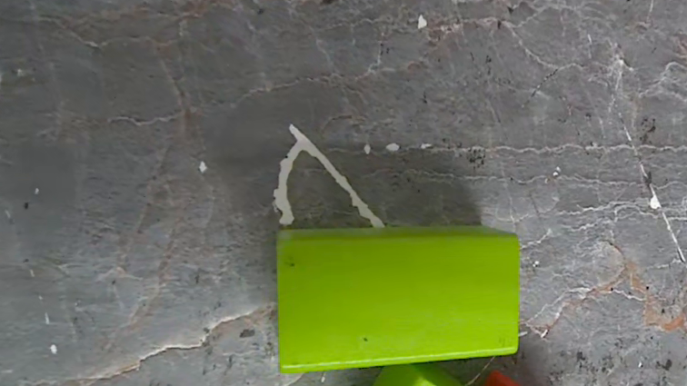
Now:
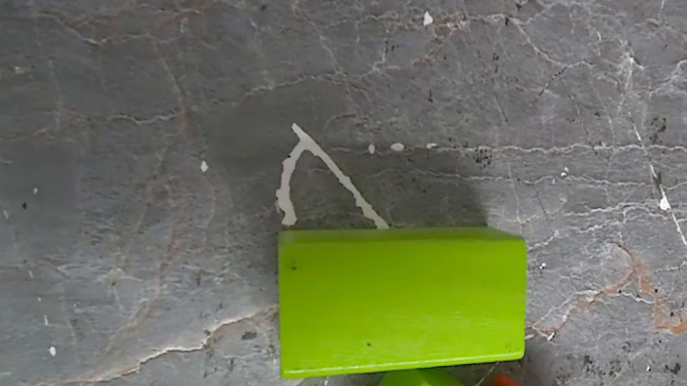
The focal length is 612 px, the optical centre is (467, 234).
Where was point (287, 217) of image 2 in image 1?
[285, 216]
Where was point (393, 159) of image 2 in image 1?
[389, 159]
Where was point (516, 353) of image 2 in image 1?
[510, 349]
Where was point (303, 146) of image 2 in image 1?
[300, 147]
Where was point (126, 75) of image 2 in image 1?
[126, 78]
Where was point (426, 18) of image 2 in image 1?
[420, 21]
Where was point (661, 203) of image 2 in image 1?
[651, 202]
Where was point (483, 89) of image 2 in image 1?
[477, 91]
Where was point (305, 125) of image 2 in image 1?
[302, 126]
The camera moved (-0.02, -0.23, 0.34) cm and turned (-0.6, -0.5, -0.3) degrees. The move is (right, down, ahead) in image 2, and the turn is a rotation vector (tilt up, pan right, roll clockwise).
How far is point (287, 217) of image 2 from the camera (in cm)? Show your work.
Same point in image 1: (285, 216)
Lens distortion: small
Without the rotation = (285, 216) rotated by (0.6, 0.5, 0.3) degrees = (291, 209)
Disparity in y = 209 - 217 = -8 px, too small to triangulate
Estimated depth ≈ 16.5 cm
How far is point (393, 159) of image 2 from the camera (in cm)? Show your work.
Same point in image 1: (389, 159)
Lens distortion: small
Without the rotation = (389, 159) rotated by (0.6, 0.5, 0.3) degrees = (395, 152)
Disparity in y = 152 - 159 = -7 px, too small to triangulate
Estimated depth ≈ 17.1 cm
